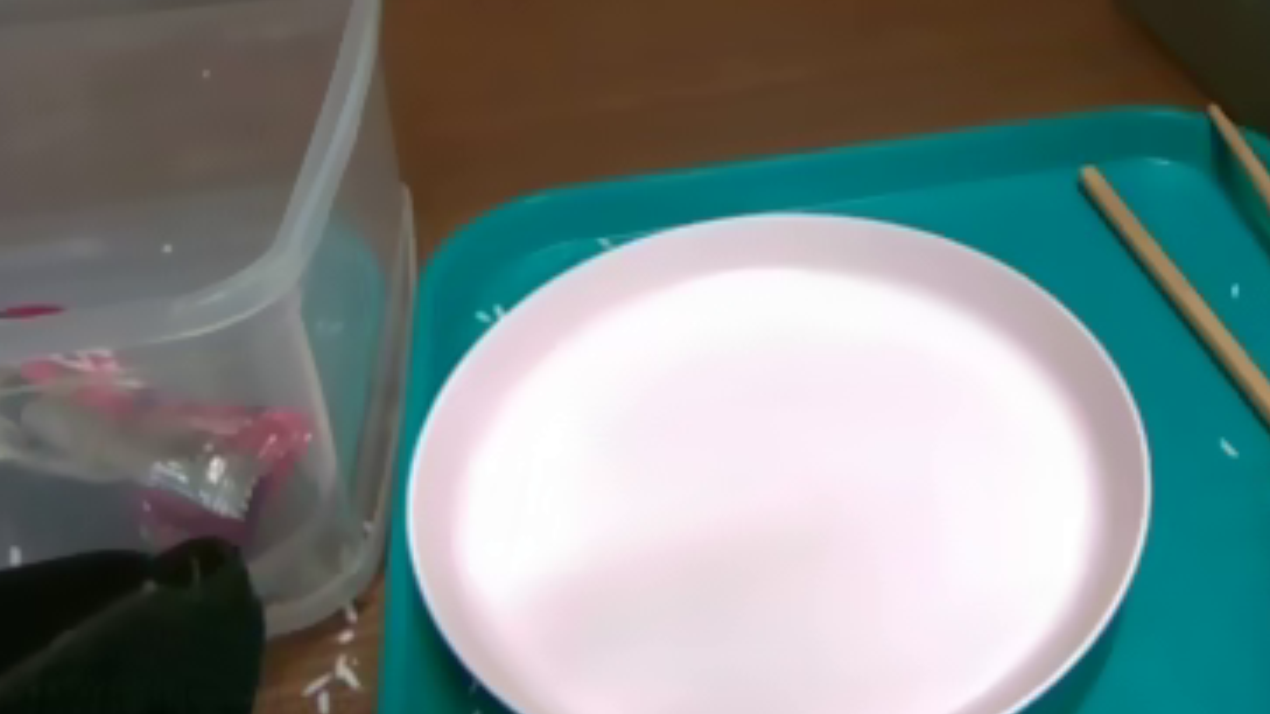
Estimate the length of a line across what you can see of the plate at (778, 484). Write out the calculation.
Real size ≈ 18.0 cm
Edge pixels: (407, 502), (1149, 502)
Apparent size = 1149 − 407 = 742 px
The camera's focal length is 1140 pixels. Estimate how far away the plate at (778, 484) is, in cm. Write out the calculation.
Distance from the camera = focal length × real size / apparent size = 1140 × 18.0 / 742 = 27.7 cm
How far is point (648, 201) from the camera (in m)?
0.395
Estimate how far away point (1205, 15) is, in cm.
47.1
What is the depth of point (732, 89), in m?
0.483
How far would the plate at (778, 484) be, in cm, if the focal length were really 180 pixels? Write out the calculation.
Distance from the camera = focal length × real size / apparent size = 180 × 18.0 / 742 = 4.4 cm
